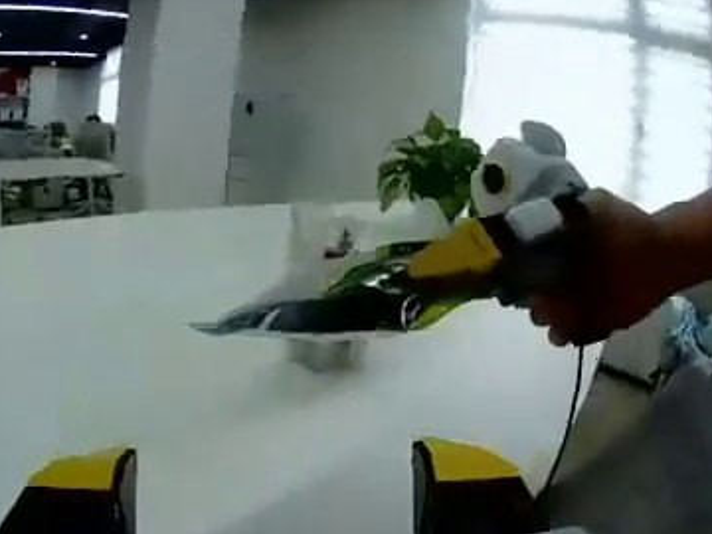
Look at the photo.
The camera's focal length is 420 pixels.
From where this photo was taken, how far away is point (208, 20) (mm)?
2457 millimetres.
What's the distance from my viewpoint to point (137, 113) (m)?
2.487 metres.
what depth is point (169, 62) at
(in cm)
236.2 centimetres.
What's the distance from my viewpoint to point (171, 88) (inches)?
96.3 inches.
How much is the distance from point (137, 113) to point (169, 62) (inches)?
17.2 inches.
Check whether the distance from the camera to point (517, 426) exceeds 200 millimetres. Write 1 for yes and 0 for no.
1
